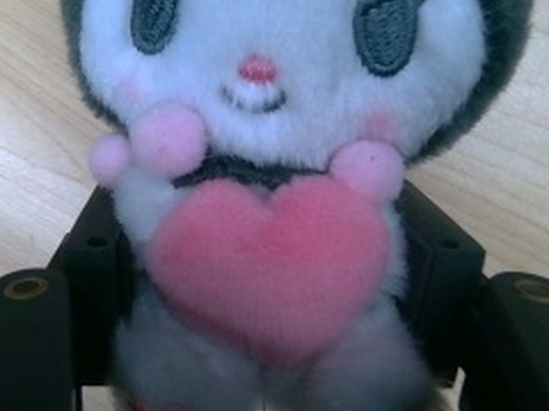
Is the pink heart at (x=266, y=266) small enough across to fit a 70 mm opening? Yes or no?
Yes
